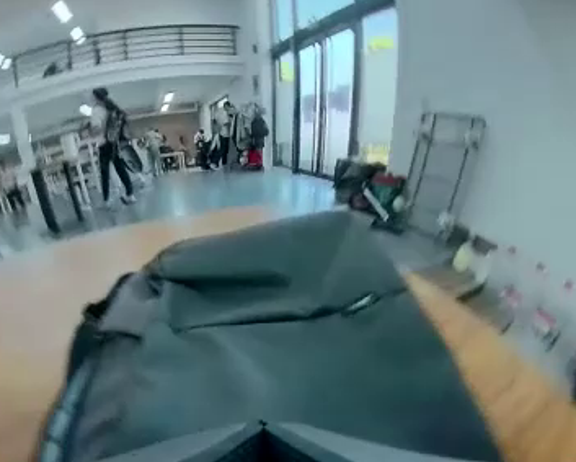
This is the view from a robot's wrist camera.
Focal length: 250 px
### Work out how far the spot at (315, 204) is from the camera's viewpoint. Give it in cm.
Approx. 312.8 cm.

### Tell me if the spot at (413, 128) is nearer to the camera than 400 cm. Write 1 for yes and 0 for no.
1

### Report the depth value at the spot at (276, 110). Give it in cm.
Approx. 551.9 cm.

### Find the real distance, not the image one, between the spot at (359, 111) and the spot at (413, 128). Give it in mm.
Approx. 1266 mm.

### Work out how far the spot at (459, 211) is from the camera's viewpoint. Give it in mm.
Approx. 2192 mm.

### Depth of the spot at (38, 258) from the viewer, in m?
Approx. 0.494 m.

